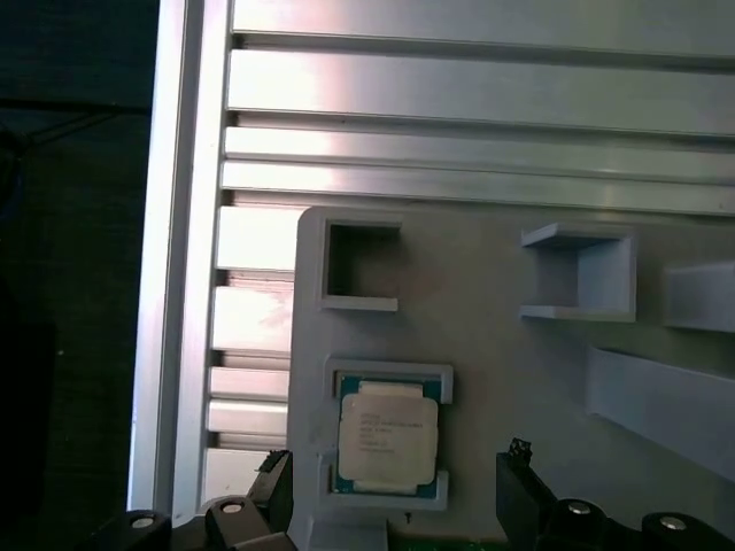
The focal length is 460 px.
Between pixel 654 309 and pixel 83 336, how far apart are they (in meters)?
1.17

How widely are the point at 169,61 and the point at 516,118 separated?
17.6 centimetres

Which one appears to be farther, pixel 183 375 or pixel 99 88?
pixel 99 88

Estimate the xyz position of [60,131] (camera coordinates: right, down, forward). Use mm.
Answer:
(-668, -329, 983)

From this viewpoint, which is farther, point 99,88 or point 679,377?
point 99,88

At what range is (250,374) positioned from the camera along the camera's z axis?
22.4 centimetres

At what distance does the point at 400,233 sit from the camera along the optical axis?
219mm

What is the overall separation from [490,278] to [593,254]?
0.150 feet

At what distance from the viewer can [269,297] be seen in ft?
0.74

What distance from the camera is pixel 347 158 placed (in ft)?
0.74

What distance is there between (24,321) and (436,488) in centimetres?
120.2

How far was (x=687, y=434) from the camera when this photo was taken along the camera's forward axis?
15.0 centimetres

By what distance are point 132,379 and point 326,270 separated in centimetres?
104.3

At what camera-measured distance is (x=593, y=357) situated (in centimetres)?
21.4

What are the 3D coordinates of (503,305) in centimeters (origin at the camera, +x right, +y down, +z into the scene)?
(6.5, 1.2, 21.6)

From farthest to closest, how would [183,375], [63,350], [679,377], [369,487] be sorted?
[63,350], [183,375], [369,487], [679,377]

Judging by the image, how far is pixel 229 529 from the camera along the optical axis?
97mm

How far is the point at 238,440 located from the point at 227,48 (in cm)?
19.6

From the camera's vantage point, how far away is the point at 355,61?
22.7cm

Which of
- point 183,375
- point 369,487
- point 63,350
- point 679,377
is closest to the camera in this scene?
point 679,377

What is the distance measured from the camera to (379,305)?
0.584 ft

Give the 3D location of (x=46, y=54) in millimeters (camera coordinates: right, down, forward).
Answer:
(-776, -552, 1093)
